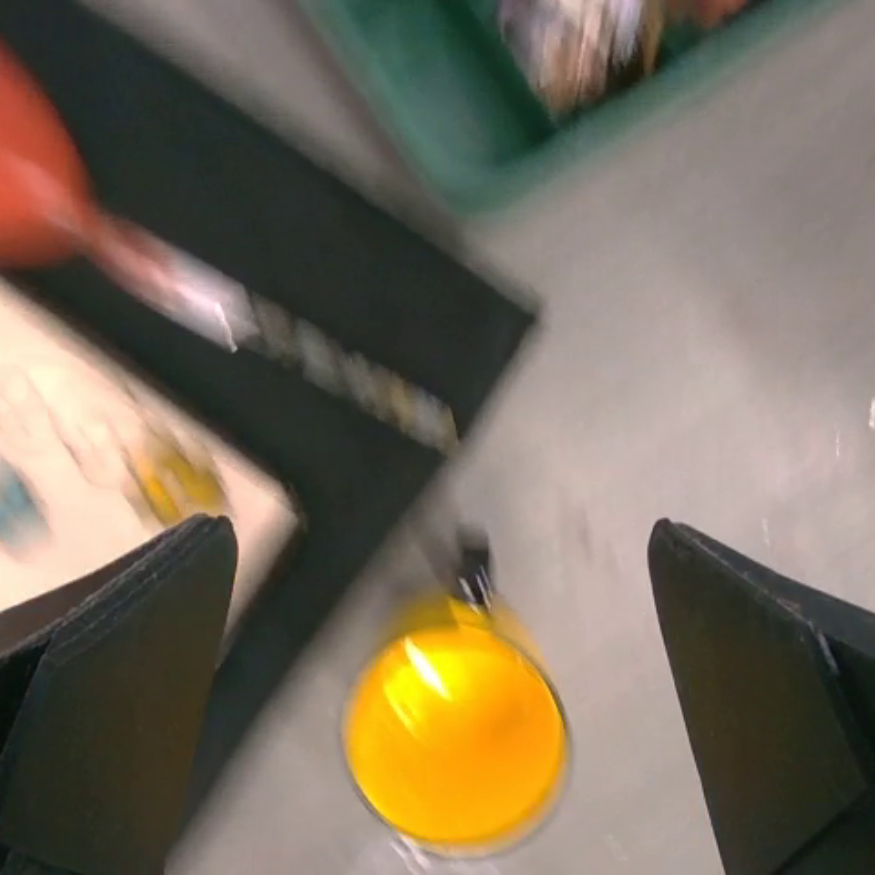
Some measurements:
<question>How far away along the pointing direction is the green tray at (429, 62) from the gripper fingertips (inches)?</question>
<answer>11.7 in</answer>
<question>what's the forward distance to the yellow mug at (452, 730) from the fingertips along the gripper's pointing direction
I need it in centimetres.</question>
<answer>1.5 cm</answer>
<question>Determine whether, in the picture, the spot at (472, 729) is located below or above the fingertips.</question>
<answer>below</answer>
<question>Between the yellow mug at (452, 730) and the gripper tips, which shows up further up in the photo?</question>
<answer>the gripper tips</answer>
